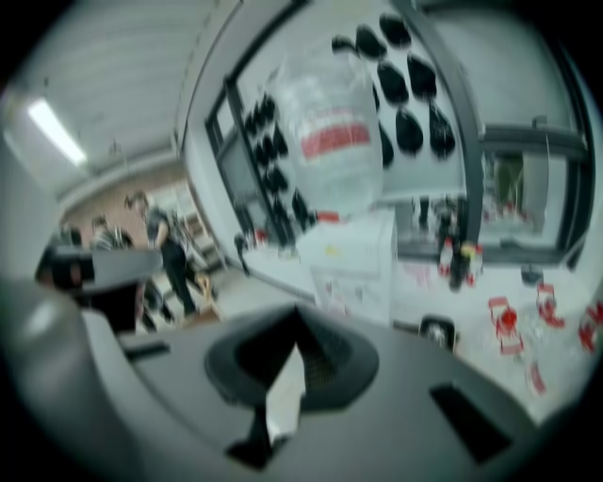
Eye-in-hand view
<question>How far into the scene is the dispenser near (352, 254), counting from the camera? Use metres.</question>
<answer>0.37m.</answer>
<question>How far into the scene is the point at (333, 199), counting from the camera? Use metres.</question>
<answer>0.39m.</answer>
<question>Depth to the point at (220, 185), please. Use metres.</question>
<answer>2.01m.</answer>
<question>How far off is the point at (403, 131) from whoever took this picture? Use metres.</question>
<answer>0.54m.</answer>
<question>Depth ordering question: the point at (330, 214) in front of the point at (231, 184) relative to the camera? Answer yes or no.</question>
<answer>Yes.</answer>
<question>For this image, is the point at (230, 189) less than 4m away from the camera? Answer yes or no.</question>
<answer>Yes.</answer>
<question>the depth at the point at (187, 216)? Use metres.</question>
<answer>2.36m.</answer>
